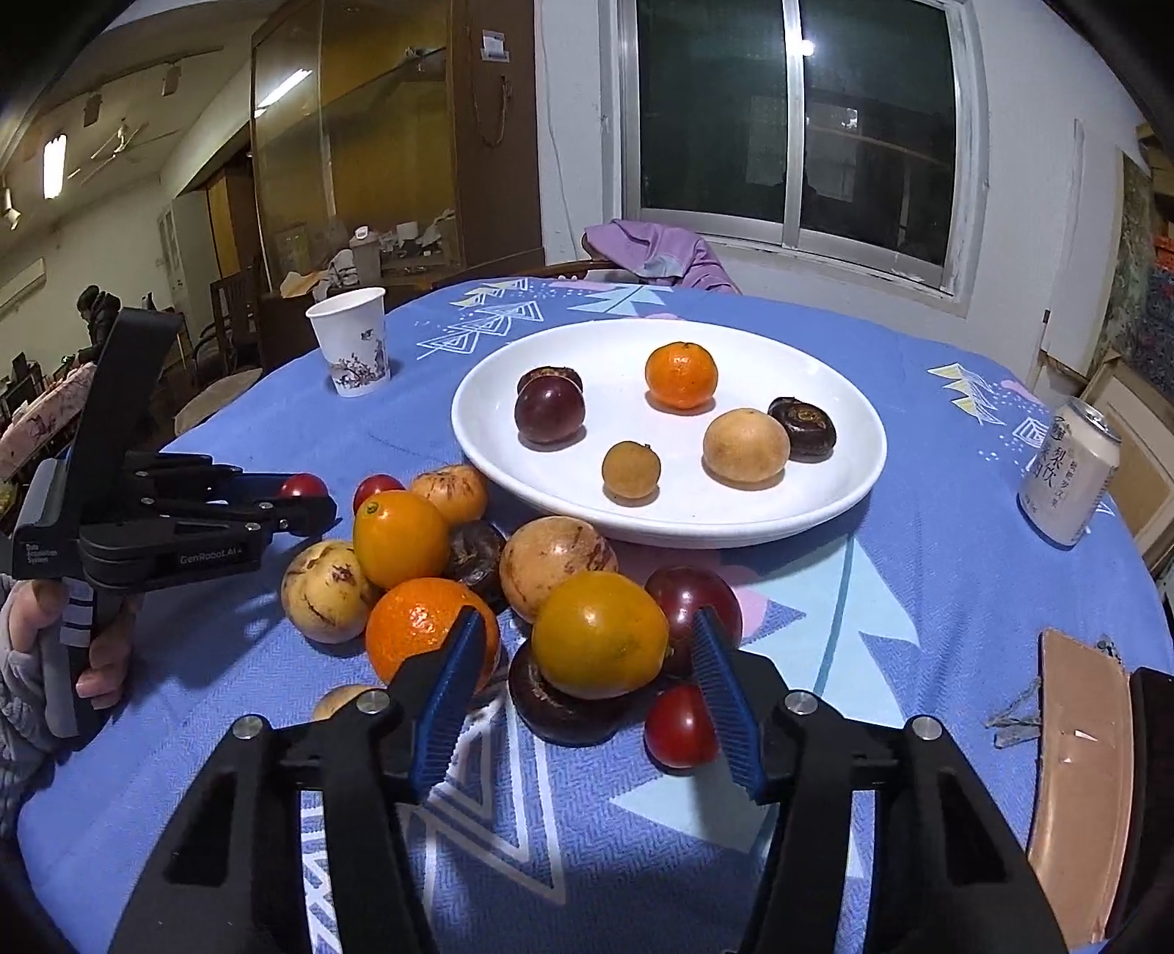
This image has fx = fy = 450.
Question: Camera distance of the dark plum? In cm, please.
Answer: 24

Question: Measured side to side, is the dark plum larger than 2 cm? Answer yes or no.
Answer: yes

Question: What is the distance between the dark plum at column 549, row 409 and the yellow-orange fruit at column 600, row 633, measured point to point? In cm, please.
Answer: 15

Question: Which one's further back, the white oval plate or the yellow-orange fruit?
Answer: white oval plate

